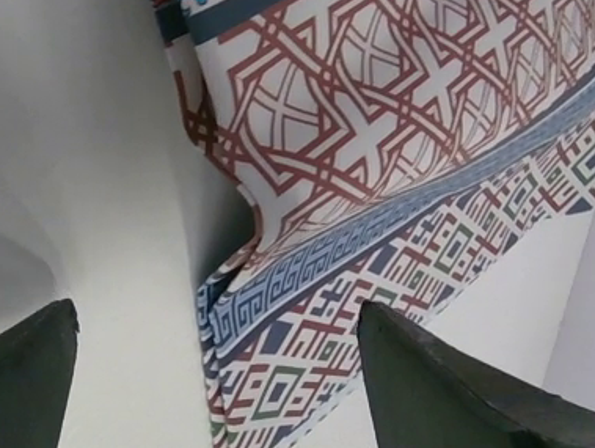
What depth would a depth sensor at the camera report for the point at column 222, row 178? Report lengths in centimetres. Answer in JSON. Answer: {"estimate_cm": 17.5}
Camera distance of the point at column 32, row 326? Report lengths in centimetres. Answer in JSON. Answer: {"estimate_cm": 11.6}
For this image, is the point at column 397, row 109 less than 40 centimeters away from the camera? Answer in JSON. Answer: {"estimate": true}
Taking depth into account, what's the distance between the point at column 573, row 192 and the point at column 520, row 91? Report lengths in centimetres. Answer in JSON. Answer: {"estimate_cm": 20.8}
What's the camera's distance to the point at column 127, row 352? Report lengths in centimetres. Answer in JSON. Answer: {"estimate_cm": 17.9}
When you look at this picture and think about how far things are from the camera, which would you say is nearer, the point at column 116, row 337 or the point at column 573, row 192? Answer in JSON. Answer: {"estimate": "point at column 116, row 337"}
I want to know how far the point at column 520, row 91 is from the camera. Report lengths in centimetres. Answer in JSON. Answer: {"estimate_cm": 22.7}
